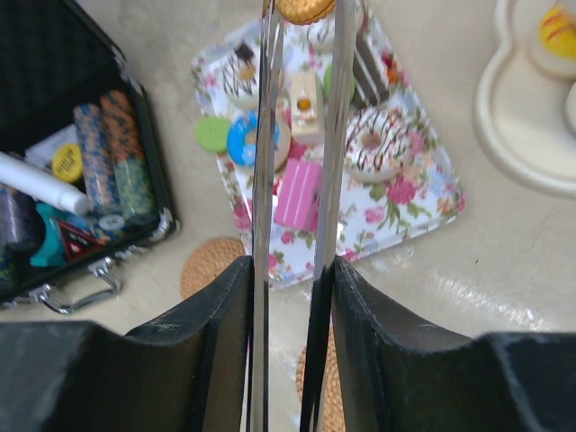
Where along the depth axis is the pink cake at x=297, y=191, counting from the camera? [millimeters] 339 mm
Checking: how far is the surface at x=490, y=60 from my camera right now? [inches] 13.1 in
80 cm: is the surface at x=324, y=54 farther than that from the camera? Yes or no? no
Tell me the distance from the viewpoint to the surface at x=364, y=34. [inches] 14.4 in
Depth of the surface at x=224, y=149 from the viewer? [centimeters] 38.6 cm
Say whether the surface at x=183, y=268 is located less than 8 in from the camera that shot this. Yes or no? no
